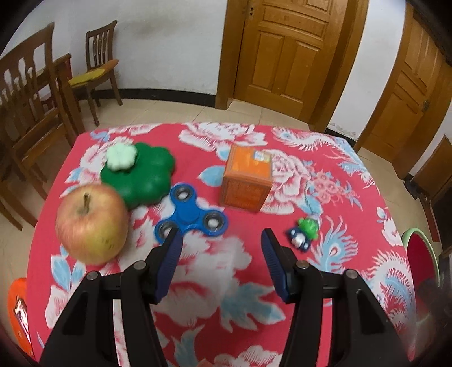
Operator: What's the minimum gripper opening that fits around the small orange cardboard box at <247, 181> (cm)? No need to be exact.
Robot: ~4 centimetres
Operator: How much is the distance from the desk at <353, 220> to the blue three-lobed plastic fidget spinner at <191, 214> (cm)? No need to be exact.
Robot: ~21 centimetres
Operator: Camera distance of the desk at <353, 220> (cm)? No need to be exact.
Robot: ~19 centimetres
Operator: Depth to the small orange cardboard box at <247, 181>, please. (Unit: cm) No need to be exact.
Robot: ~15 centimetres
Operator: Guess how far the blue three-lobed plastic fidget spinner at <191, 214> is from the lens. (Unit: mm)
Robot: ~164 millimetres
